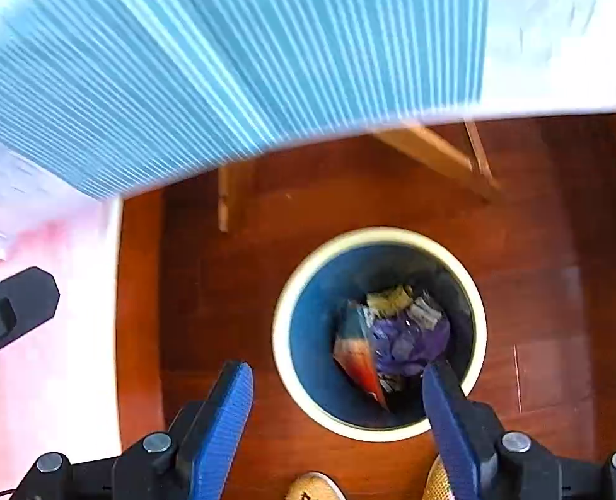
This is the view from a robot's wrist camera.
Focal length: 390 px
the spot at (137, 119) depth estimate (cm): 16.4
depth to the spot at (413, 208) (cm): 69.8
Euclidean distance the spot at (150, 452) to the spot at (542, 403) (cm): 67.9
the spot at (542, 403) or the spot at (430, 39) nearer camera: spot at (430, 39)
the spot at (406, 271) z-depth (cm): 55.6
